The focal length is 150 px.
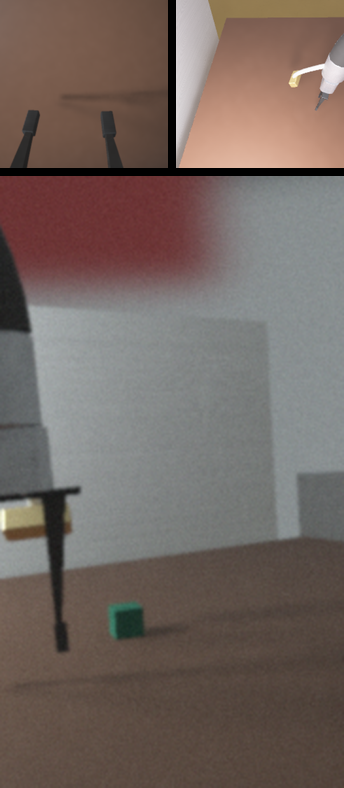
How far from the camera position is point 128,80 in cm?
13.6

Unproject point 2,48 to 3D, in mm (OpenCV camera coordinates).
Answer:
(-66, -27, 108)

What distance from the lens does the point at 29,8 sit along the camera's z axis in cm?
9.1

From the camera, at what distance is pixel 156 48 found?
0.380 feet

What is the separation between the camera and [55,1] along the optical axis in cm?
9.0

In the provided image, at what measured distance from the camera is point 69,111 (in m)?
0.16

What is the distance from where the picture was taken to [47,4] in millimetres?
90

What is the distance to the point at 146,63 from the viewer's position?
0.411 feet

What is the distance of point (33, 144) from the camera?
7.95 inches

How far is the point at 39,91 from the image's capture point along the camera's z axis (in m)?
0.14
